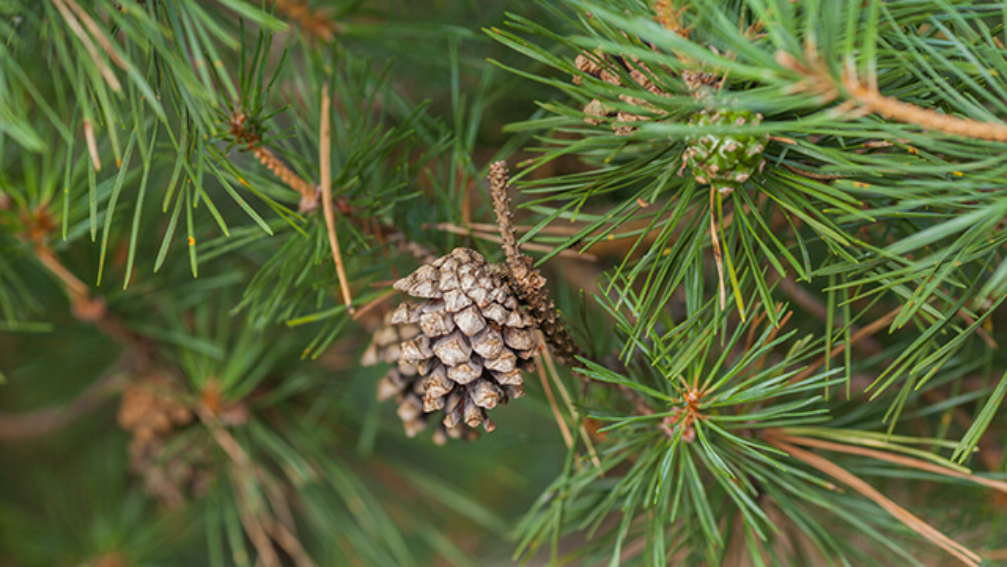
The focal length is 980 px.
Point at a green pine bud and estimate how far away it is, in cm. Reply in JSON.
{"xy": [724, 150], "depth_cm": 21.7}
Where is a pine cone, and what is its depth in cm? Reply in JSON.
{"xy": [463, 339], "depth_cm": 22.9}
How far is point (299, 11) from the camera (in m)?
0.316
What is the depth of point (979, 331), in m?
0.289
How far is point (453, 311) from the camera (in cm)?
22.6
